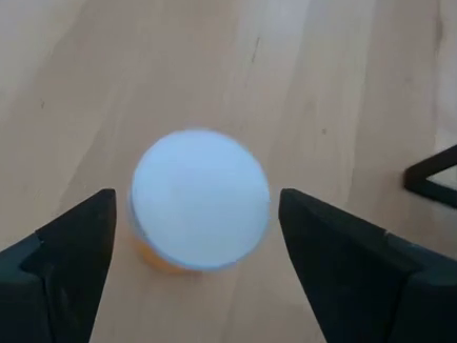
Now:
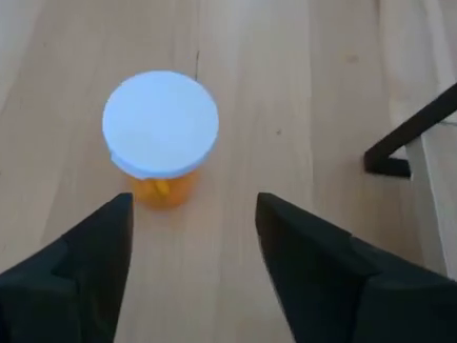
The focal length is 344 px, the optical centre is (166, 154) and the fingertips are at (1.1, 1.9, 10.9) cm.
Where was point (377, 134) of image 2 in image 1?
[418, 155]
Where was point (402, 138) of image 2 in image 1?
[439, 165]
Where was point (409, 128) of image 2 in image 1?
[447, 157]
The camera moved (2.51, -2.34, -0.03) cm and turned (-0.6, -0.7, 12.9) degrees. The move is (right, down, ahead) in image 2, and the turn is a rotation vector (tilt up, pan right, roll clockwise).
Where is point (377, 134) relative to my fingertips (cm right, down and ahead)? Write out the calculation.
In image 1: (418, 155)
Lens distortion: small
Without the rotation = (418, 155) rotated by (0.6, 0.7, -12.9) degrees = (418, 94)
Parallax in x = 418 - 377 = 41 px
Pixels from centre = 418 - 166 = 252 px
Depth = (focal length * move right - pixels from centre * move ahead) / parallax = (344 * 2.51 - 252 * (-0.03)) / 41 = (863.44 - (-7.56)) / 41 = 871 / 41 = 21.2 cm
Right of the camera = (x - centre x) * depth / focal length = (377 - 166) * 21.2 / 344 = 13.0 cm
Down from the camera = (y - centre y) * depth / focal length = (134 - 154) * 21.2 / 344 = -1.2 cm
From the fingertips = (right, down, depth) - fingertips = (13.0, -1.2, 21.2) - (1.1, 1.9, 10.9) = (11.9, -3.1, 10.3) cm
Would closing now pinch that exact spot? no
